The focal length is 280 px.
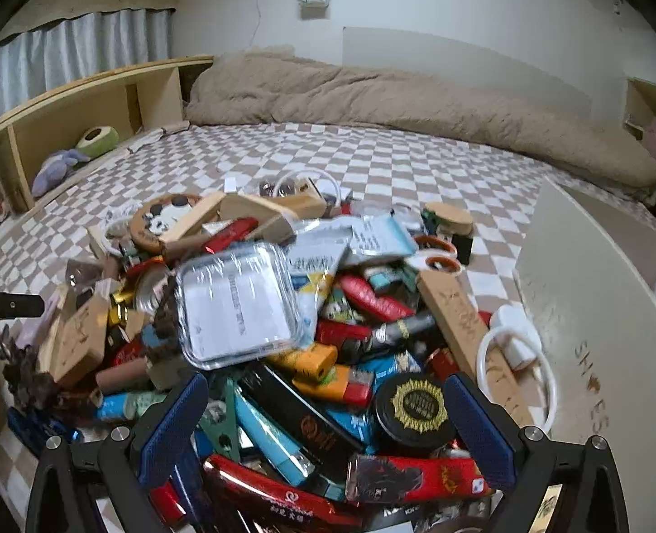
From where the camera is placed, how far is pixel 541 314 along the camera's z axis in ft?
0.605

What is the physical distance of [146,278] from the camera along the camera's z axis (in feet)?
0.684

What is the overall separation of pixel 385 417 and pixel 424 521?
0.202ft

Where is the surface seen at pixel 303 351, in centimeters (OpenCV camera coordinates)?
(-1.4, 4.8, 15.2)

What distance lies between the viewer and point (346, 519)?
3.56 inches

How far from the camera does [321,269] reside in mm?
190

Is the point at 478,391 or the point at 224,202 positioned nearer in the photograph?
the point at 478,391

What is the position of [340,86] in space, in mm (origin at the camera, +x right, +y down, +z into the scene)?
(43, -626, 821)

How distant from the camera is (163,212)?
0.847ft

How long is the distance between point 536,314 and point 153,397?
0.312 meters

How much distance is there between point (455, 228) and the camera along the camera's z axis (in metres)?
0.310

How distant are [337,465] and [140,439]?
98mm

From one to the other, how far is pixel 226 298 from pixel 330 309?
0.229 ft

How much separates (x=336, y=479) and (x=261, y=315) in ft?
0.342

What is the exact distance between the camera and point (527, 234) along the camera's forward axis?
23.3cm

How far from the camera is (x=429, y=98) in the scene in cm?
74.4

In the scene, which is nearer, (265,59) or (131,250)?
(131,250)

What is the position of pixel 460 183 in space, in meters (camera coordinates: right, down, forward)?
(0.243, -0.159, 0.461)

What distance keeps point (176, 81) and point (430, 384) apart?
1216 millimetres

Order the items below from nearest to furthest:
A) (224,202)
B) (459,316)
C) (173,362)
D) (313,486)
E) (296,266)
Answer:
(313,486) → (173,362) → (459,316) → (296,266) → (224,202)

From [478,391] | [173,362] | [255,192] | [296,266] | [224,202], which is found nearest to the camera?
[478,391]

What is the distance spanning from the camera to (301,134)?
2.340 feet

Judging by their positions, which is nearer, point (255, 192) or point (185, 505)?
point (185, 505)
